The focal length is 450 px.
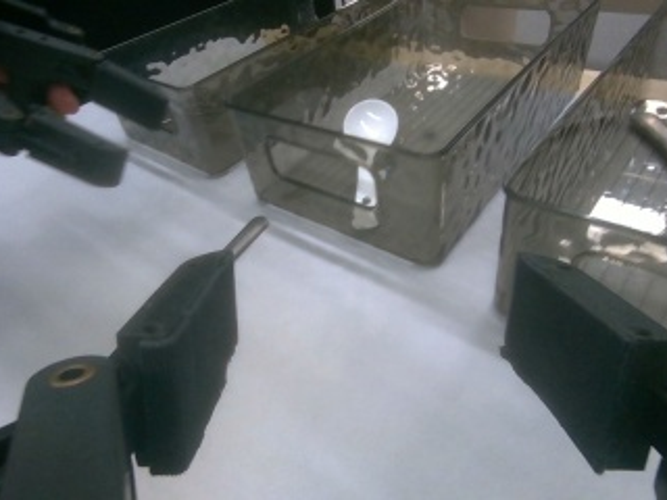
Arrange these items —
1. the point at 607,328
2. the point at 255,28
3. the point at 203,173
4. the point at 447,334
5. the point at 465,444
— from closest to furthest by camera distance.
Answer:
the point at 607,328 < the point at 465,444 < the point at 447,334 < the point at 203,173 < the point at 255,28

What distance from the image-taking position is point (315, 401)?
21.4 cm

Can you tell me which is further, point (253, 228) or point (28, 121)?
point (253, 228)

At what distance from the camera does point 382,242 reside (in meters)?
0.271

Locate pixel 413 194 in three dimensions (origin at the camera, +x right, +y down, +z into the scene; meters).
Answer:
(0.041, -0.028, 0.233)

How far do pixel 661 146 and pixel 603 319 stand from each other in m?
0.303

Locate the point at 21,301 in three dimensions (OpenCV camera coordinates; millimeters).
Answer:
(-204, 34, 294)

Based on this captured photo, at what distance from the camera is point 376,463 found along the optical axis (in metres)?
0.189

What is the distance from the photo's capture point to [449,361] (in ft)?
0.718

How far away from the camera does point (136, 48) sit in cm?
42.1

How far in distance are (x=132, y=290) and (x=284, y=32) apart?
399 millimetres

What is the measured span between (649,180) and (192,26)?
0.426 metres

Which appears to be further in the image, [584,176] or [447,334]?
[584,176]

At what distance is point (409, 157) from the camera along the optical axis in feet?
0.715

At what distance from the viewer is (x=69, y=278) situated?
30.4 cm

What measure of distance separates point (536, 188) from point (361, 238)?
104mm

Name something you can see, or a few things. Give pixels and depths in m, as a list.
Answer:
- fork handle (249,236): 0.304 m

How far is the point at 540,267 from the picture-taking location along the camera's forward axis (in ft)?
0.299
